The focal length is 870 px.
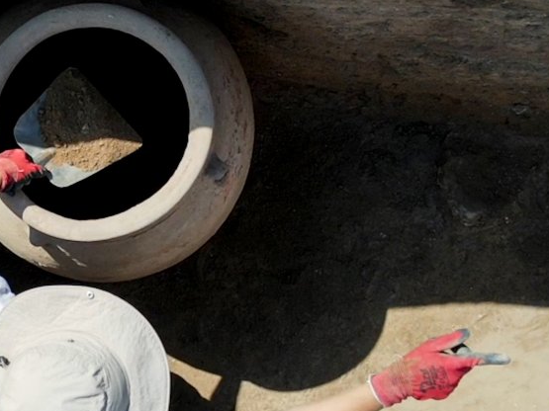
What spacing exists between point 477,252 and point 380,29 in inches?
34.6

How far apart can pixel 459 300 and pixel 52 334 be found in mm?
1441

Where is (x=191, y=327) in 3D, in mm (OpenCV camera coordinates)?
(-271, 402, 2879)

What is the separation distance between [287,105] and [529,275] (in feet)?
3.22

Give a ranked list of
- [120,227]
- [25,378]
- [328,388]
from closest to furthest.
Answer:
[25,378]
[120,227]
[328,388]

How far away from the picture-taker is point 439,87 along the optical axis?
107 inches

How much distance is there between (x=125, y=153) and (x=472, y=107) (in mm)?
1149

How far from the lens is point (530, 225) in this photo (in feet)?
9.29

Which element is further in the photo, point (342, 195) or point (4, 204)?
point (342, 195)

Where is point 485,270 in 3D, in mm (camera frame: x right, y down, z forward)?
(693, 213, 2820)

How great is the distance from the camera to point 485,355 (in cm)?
184

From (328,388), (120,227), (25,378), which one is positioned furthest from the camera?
(328,388)

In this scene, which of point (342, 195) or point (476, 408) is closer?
point (476, 408)

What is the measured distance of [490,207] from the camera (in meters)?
2.85

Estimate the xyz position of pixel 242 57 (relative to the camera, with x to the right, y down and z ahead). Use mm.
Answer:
(-95, -454, 2680)

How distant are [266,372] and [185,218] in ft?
2.50

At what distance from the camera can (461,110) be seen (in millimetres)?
2845

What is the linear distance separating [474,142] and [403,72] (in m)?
0.42

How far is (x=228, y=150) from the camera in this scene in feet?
7.47

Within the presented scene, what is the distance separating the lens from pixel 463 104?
281cm

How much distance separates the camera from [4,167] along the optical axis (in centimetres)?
218

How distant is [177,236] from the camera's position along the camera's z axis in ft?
7.51
